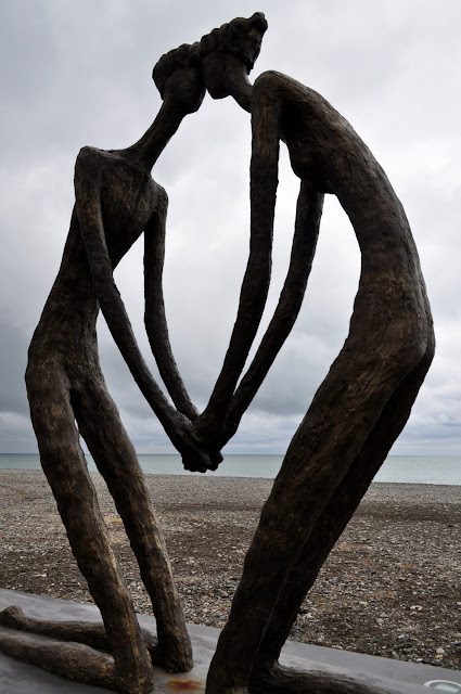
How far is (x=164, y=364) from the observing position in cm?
350

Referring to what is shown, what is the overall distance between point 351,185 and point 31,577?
656 centimetres

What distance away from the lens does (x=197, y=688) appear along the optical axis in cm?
291

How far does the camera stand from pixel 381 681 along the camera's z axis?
3.12 meters

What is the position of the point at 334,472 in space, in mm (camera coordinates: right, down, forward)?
(407, 490, 2270)

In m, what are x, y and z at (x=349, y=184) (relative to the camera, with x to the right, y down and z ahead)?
(0.52, -0.71, 2.53)

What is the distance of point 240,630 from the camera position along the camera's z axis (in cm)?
242

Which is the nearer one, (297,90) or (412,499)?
(297,90)

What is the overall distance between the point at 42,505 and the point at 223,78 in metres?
13.7

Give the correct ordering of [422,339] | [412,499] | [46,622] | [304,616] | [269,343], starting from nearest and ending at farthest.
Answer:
[422,339] < [269,343] < [46,622] < [304,616] < [412,499]

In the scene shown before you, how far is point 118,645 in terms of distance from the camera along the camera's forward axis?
288cm

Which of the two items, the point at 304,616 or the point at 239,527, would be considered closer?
the point at 304,616

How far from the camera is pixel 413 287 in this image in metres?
2.35

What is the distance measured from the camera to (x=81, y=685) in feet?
9.51

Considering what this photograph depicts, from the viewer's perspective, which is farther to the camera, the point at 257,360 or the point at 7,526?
the point at 7,526

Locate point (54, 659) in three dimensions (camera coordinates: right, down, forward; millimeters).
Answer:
(-919, 1637, 3035)

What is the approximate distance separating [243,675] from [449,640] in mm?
3157

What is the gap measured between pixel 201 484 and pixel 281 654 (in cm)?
2194

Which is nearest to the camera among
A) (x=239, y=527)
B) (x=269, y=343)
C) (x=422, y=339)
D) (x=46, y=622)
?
(x=422, y=339)

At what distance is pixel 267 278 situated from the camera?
8.75 feet

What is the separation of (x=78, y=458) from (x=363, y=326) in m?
1.70

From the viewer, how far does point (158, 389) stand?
3150 mm

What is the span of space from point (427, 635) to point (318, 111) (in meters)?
4.46
